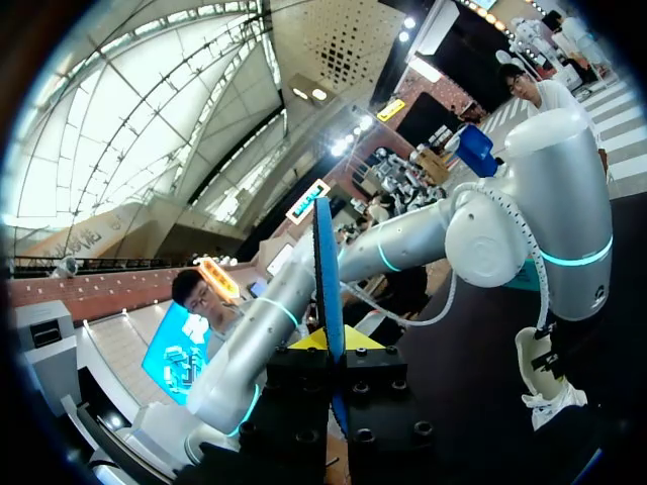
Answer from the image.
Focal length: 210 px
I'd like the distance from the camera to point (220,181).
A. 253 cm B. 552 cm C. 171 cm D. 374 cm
B
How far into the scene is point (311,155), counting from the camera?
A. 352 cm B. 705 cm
B
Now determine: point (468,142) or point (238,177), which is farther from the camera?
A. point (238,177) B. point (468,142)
A
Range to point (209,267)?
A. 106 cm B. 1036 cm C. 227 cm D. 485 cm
D
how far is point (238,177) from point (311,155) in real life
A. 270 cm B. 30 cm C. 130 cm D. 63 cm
A
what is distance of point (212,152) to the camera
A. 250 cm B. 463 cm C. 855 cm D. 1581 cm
B
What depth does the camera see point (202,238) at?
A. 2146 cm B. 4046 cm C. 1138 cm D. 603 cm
D
